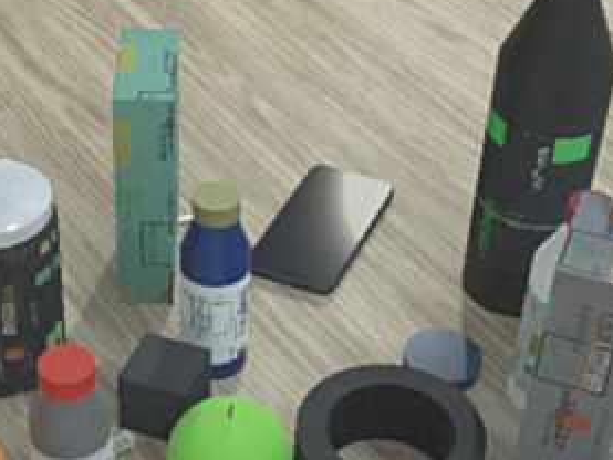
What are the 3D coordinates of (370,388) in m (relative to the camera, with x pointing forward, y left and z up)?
(0.840, -0.039, -0.095)

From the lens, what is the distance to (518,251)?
93.3 centimetres

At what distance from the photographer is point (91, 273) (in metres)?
0.980

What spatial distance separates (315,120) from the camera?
1152 mm

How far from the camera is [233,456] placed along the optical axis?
0.771 metres

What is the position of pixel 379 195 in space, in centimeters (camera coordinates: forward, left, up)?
(105.9, -5.6, 2.6)

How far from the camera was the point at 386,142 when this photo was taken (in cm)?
113.2

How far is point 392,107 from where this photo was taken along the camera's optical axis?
1.175 meters

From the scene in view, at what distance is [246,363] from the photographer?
91.6 centimetres

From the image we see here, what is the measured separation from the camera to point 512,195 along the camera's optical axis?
2.987ft

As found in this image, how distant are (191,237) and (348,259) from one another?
181 mm

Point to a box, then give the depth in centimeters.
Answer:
(147, 164), 88.5 centimeters
